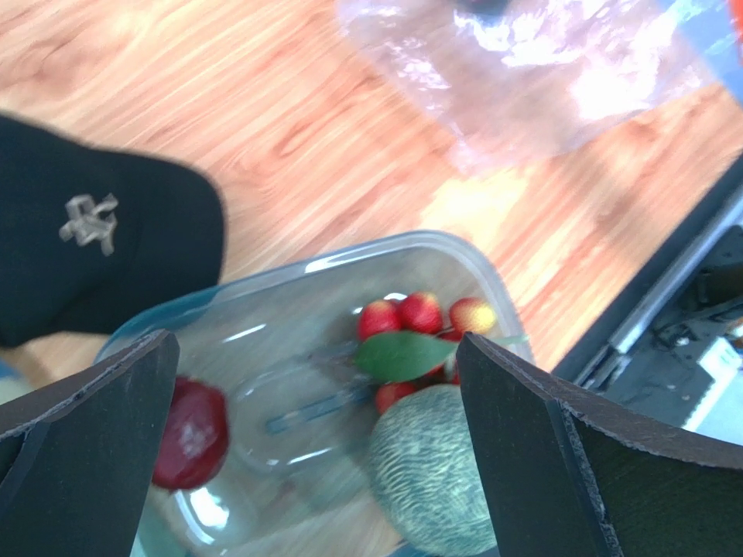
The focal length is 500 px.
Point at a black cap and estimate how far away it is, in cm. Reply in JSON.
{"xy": [70, 234], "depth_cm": 36.8}
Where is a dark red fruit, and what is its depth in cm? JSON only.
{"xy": [197, 432], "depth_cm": 38.4}
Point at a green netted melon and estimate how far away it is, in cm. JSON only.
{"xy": [427, 490], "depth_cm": 33.2}
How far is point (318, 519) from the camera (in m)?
0.457
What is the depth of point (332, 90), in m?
0.529
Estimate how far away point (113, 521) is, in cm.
10.5
